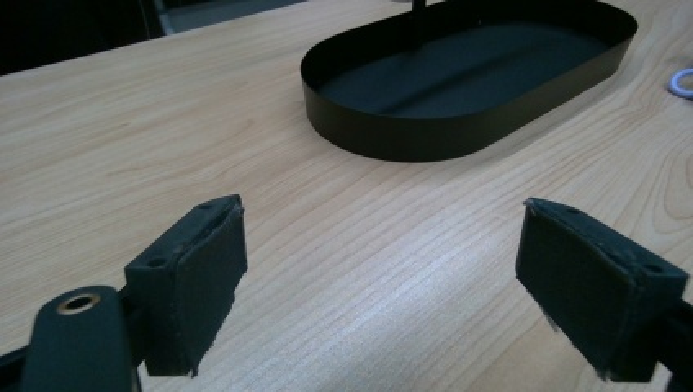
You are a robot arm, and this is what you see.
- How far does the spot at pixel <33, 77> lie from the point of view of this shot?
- 324 millimeters
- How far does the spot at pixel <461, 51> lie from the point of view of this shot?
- 322 millimeters
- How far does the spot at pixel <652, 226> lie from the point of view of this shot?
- 170 millimeters
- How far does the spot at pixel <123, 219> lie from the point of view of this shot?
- 190 millimeters
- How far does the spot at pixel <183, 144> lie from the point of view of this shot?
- 238 millimeters
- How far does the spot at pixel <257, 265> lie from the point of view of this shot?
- 166 millimeters
